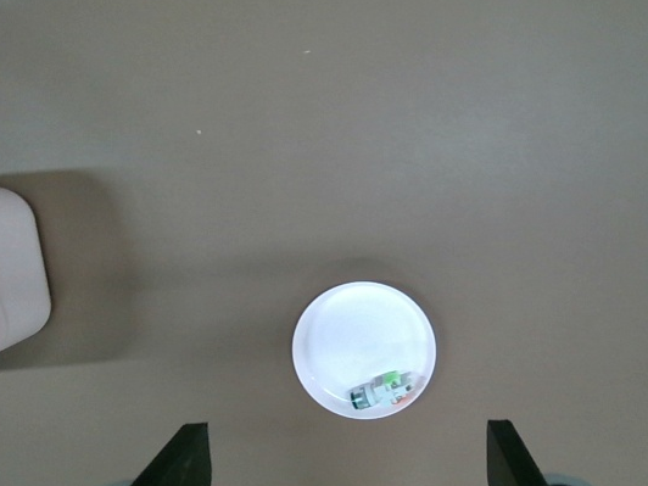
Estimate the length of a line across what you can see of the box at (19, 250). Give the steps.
True size: about 18.2 cm
Opposite edges: (19, 195), (19, 342)
Size in pixels = 342 - 195 = 147 px
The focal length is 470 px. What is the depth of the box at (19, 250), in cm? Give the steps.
Distance = focal length * true size / size in pixels = 470 * 18.2 / 147 = 58.2 cm
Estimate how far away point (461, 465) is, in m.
0.648
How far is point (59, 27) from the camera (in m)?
0.577
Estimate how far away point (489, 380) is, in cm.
62.9
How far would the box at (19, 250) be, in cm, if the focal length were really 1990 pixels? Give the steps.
Distance = focal length * true size / size in pixels = 1990 * 18.2 / 147 = 246.4 cm
